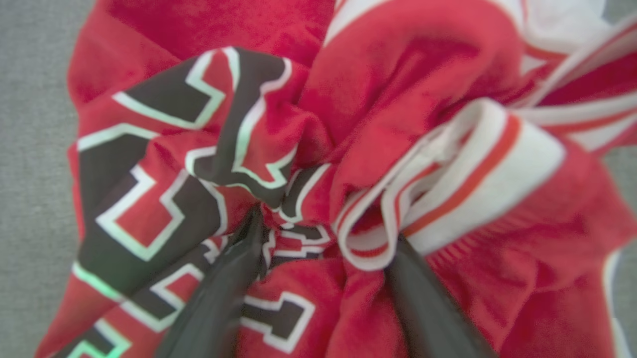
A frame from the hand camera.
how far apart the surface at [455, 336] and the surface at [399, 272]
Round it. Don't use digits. two centimetres
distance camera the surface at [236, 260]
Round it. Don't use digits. eight centimetres
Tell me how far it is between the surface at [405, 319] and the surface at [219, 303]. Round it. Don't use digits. five centimetres
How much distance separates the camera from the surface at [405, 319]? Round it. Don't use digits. seven centimetres
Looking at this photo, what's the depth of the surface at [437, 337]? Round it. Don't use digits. six centimetres
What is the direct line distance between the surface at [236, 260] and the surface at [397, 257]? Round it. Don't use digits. five centimetres
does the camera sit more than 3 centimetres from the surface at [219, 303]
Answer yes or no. yes
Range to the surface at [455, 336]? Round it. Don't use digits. six centimetres
